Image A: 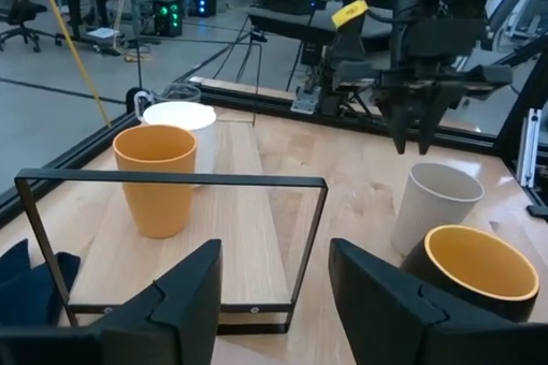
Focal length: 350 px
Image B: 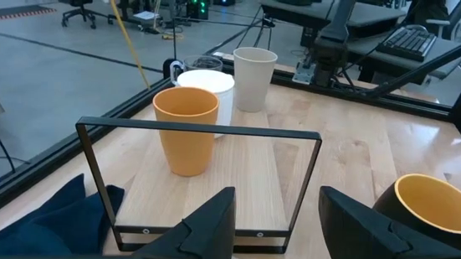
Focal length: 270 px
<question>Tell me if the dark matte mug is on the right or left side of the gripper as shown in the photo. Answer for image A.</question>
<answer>Right</answer>
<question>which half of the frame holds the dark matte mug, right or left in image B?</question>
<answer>Right</answer>
